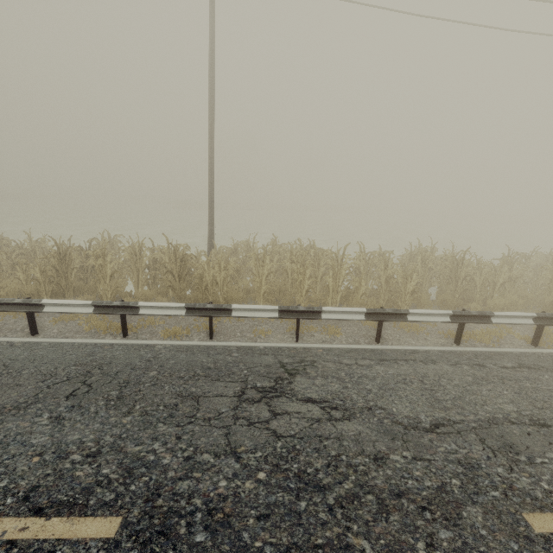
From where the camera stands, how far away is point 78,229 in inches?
1067

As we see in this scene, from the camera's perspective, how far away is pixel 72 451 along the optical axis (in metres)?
3.37

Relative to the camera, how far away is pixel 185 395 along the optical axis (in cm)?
442

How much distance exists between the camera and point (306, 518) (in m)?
2.77

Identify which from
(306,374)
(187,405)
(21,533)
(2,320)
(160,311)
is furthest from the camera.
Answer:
(2,320)

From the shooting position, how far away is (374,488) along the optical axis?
310 cm

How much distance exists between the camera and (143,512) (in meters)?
2.76

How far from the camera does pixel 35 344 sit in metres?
5.77

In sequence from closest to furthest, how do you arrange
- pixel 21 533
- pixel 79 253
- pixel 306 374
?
pixel 21 533 < pixel 306 374 < pixel 79 253

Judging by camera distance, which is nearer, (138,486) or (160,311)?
(138,486)

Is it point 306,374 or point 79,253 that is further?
point 79,253

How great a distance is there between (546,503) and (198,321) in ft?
22.6

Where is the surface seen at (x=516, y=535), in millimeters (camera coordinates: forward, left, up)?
(2719, -2358, -2545)

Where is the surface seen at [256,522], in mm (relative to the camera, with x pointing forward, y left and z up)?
(2721, 200, -2419)

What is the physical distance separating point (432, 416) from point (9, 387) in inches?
262

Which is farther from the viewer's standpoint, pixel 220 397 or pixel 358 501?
pixel 220 397

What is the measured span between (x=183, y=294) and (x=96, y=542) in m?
6.44

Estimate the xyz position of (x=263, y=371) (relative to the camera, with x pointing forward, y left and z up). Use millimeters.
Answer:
(5141, 249, -1775)

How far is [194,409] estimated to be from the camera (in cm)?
411

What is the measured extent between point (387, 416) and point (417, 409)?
1.84ft
